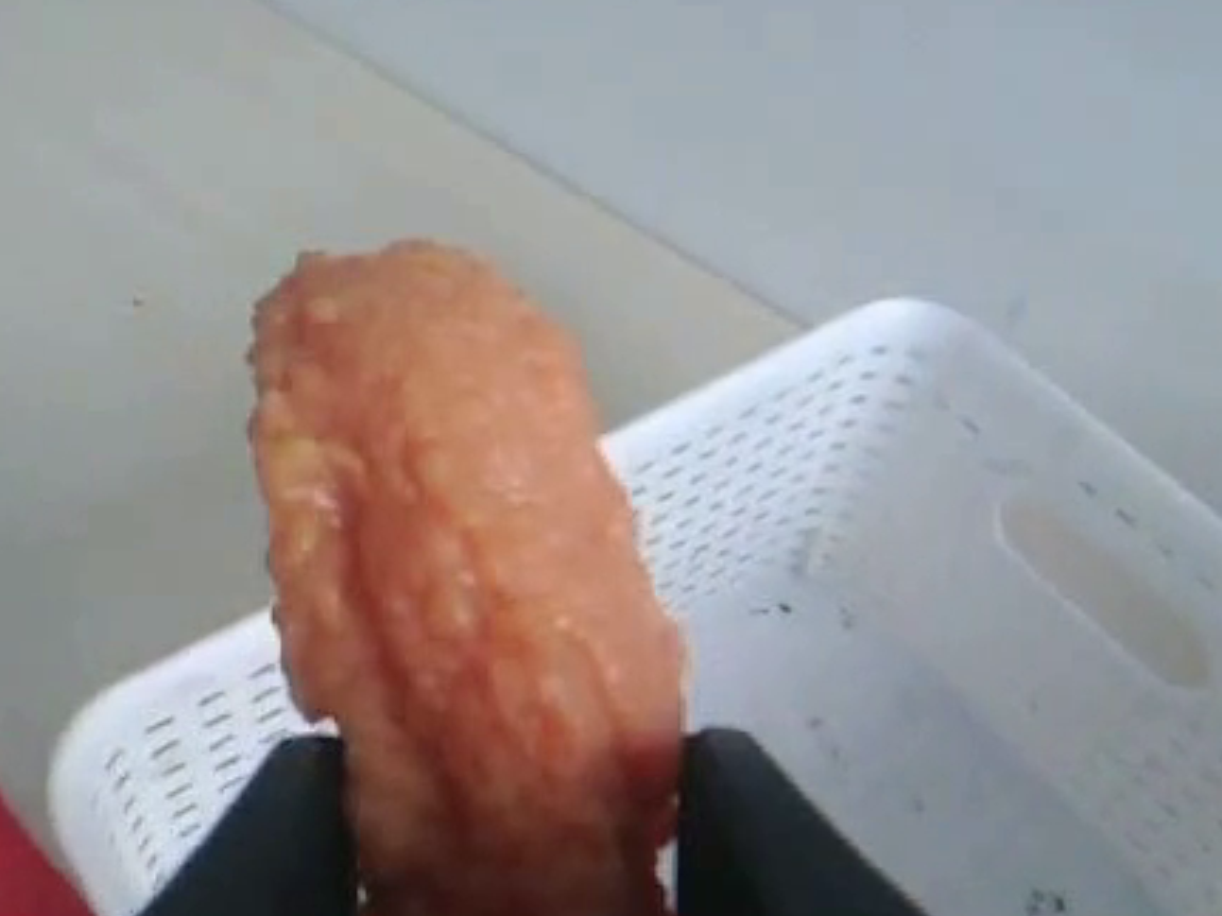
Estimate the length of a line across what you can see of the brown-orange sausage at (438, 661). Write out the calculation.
Actual span: about 2.9 cm
Edges: (303, 705), (652, 593)
Span in the image = sqrt((652 - 303)^2 + (705 - 593)^2) = 367 px
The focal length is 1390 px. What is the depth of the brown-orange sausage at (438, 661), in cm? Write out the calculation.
Distance = focal length * actual span / span in the image = 1390 * 2.9 / 367 = 11.0 cm
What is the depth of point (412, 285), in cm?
12.0
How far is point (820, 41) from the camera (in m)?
0.379
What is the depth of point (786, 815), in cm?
9.4
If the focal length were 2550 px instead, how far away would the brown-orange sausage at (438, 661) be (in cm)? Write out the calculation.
Distance = focal length * actual span / span in the image = 2550 * 2.9 / 367 = 20.1 cm
